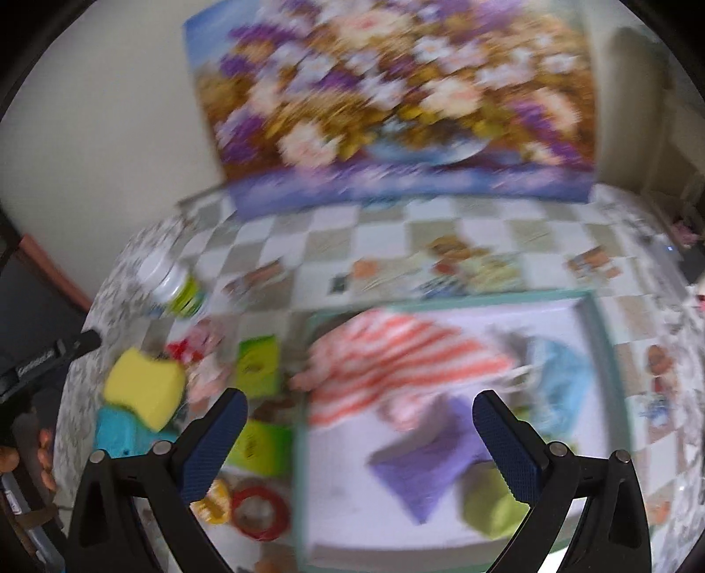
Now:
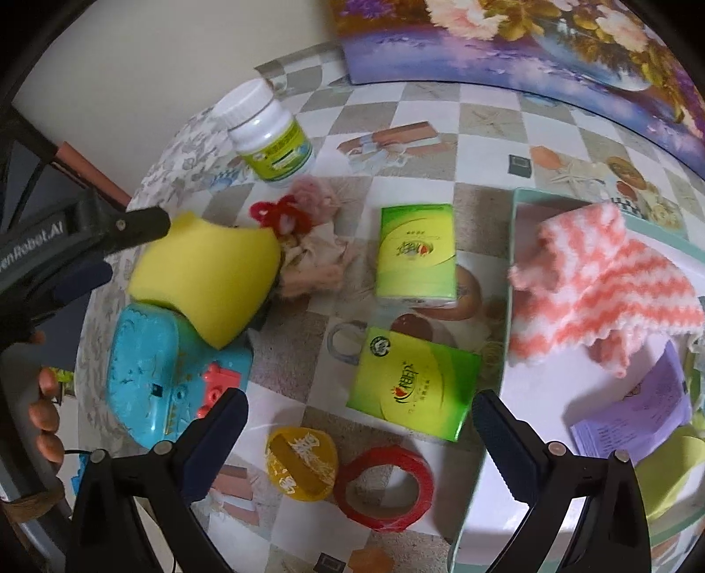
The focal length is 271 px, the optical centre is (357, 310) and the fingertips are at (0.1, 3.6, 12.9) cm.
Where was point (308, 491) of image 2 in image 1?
[216, 517]
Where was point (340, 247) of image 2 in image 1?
[219, 369]
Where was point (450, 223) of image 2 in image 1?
[274, 348]
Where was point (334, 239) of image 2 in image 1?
[215, 365]
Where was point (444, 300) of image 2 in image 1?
[274, 396]
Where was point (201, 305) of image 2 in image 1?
[142, 406]
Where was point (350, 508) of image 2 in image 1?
[239, 528]
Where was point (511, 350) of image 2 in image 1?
[306, 424]
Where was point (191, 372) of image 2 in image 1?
[144, 443]
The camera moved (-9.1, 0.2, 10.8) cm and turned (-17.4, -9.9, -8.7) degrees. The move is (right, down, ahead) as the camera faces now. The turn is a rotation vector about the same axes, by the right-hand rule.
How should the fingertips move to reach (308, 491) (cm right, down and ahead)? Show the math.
Same point in image 1: (216, 517)
Lens distortion: too large to triangulate
Estimated depth ≈ 13.5 cm
Right of the camera ≈ -2.9 cm
Down from the camera ≈ 10.9 cm
Offset = (right, down, depth) - fingertips = (-2.9, 10.9, 13.5) - (0.1, 3.6, 12.9) = (-3.0, 7.3, 0.6) cm
Between the fingers? no
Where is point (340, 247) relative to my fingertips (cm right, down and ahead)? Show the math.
Same point in image 1: (219, 369)
Lens distortion: too large to triangulate
Estimated depth ≈ 17.7 cm
Right of the camera = (x - centre x) * depth / focal length = (340 - 357) * 17.7 / 271 = -1.1 cm
Down from the camera = (y - centre y) * depth / focal length = (247 - 310) * 17.7 / 271 = -4.1 cm
Offset = (right, down, depth) - fingertips = (-1.1, -4.1, 17.7) - (0.1, 3.6, 12.9) = (-1.2, -7.7, 4.8) cm
Between the fingers? no
